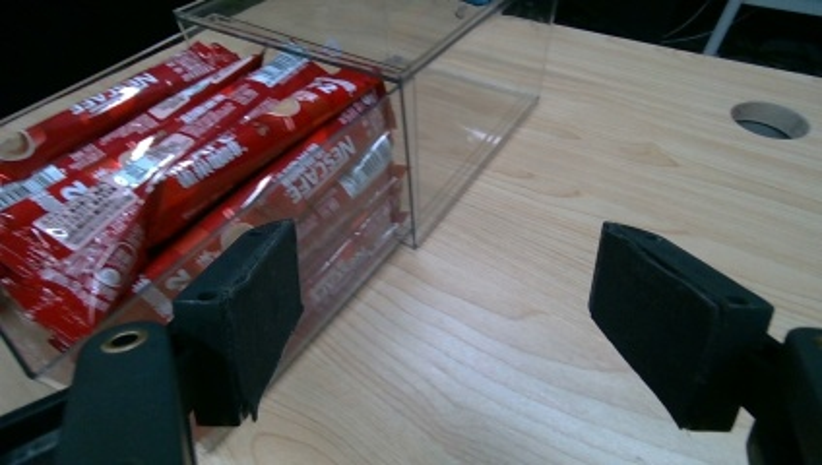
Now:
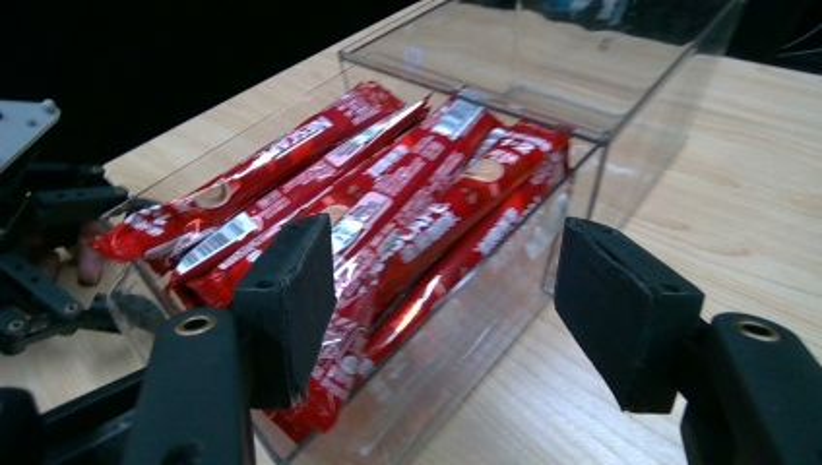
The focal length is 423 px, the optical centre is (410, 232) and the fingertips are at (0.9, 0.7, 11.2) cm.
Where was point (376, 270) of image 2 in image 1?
[147, 192]
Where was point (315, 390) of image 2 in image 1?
[70, 302]
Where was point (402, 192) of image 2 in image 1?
[206, 133]
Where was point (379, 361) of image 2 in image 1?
[156, 279]
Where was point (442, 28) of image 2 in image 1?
out of view
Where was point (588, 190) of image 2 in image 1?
[401, 131]
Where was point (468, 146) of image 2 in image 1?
[286, 93]
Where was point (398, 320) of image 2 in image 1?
[182, 243]
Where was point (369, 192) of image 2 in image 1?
[172, 134]
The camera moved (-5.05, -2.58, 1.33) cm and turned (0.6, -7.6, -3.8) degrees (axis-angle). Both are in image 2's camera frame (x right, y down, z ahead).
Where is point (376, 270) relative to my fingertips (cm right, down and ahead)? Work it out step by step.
Match in image 1: (147, 192)
Lens distortion: small
With the camera's turn undone = (147, 192) rotated by (-0.6, 7.6, 3.8) degrees = (222, 185)
Shift in x = 222 - 376 = -154 px
Pixels from centre = 222 - 410 = -188 px
Depth = (focal length × move right - pixels from centre × move ahead) / shift = (423 × (-5.05) - (-188) × 1.33) / (-154) = (-2136.15 - (-250.04)) / (-154) = -1886.11 / (-154) = 12.2 cm
Right of the camera = (x - centre x) × depth / focal length = (376 - 410) × 12.2 / 423 = -1.0 cm
Down from the camera = (y - centre y) × depth / focal length = (270 - 232) × 12.2 / 423 = 1.1 cm
From the fingertips = (right, down, depth) - fingertips = (-1.0, 1.1, 12.2) - (0.9, 0.7, 11.2) = (-1.9, 0.4, 1.0) cm
Would the fingertips close on that exact spot? maybe
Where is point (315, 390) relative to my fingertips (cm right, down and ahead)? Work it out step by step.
Match in image 1: (70, 302)
Lens distortion: small
With the camera's turn undone = (70, 302) rotated by (-0.6, 7.6, 3.8) degrees = (150, 281)
Shift in x = 150 - 315 = -165 px
Pixels from centre = 150 - 410 = -260 px
Depth = (focal length × move right - pixels from centre × move ahead) / shift = (423 × (-5.05) - (-260) × 1.33) / (-165) = (-2136.15 - (-345.8)) / (-165) = -1790.35 / (-165) = 10.9 cm
Right of the camera = (x - centre x) × depth / focal length = (315 - 410) × 10.9 / 423 = -2.4 cm
Down from the camera = (y - centre y) × depth / focal length = (390 - 232) × 10.9 / 423 = 4.1 cm
From the fingertips = (right, down, depth) - fingertips = (-2.4, 4.1, 10.9) - (0.9, 0.7, 11.2) = (-3.3, 3.4, -0.3) cm
Would the fingertips close on that exact spot? no
